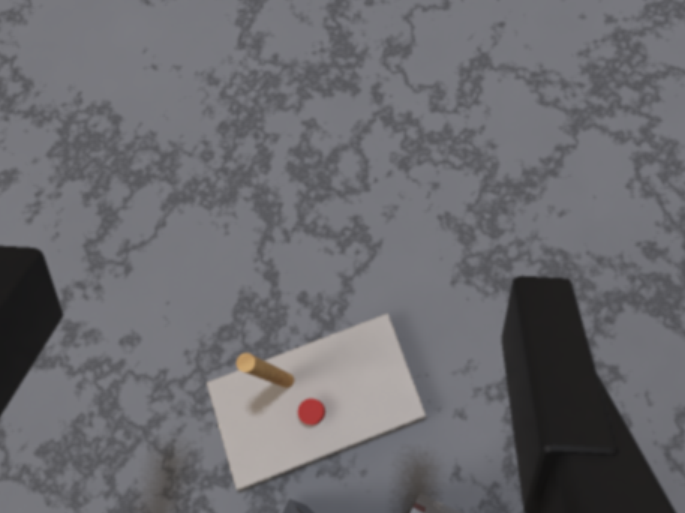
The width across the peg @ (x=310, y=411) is 10 mm.
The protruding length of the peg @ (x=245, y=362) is 61 mm.
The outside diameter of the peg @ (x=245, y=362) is 6 mm.
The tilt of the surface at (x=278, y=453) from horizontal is 0°.
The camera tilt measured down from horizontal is 72°.
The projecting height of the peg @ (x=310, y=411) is 6 mm.
